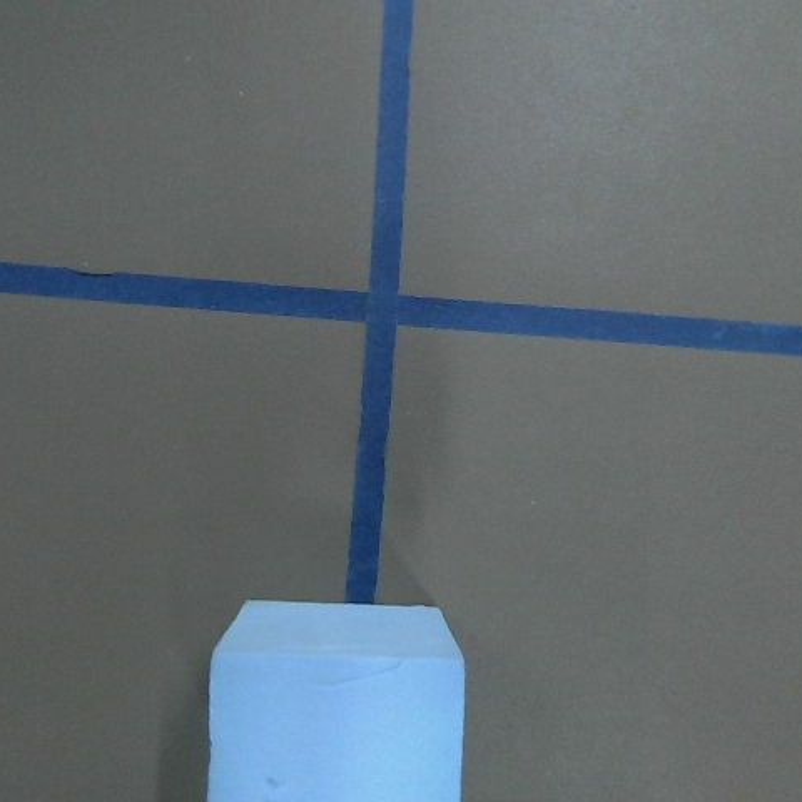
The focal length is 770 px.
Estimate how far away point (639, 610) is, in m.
0.25
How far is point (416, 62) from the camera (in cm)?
25.5
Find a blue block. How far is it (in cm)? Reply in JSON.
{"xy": [335, 697], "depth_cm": 18.4}
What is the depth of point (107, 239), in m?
0.25
